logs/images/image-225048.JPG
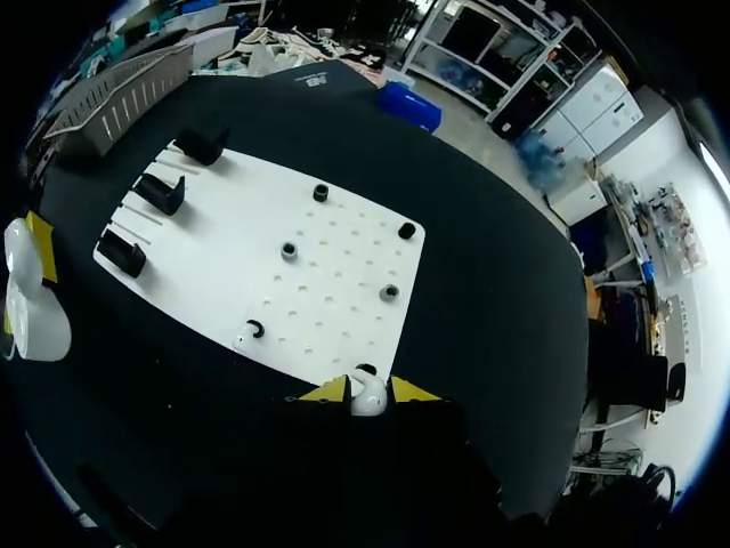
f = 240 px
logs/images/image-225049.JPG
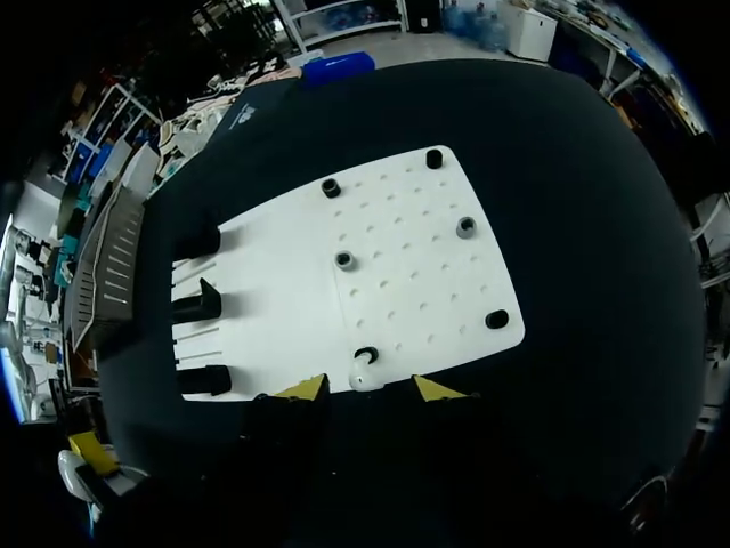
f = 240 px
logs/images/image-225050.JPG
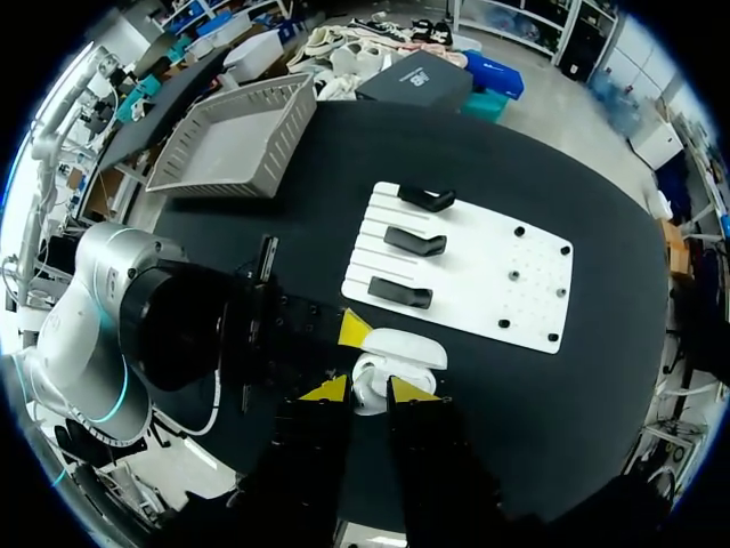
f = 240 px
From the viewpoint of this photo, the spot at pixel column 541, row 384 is twenty-four centimetres away.
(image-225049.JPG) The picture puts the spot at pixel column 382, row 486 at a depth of thirteen centimetres.
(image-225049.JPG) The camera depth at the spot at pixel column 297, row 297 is sixteen centimetres.
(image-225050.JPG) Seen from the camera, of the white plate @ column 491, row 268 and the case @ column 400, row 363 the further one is the white plate.
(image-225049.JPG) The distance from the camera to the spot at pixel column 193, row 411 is seventeen centimetres.
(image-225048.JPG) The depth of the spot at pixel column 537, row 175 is one hundred eighty-four centimetres.
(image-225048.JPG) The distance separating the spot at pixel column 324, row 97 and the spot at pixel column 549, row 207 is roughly two hundred sixty-four centimetres.
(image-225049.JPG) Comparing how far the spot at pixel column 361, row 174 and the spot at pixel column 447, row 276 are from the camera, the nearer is the spot at pixel column 447, row 276.
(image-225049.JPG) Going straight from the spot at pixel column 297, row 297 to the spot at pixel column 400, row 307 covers seven centimetres.
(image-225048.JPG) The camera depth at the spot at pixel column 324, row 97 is twenty-six centimetres.
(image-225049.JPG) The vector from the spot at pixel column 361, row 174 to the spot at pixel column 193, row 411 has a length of twenty-seven centimetres.
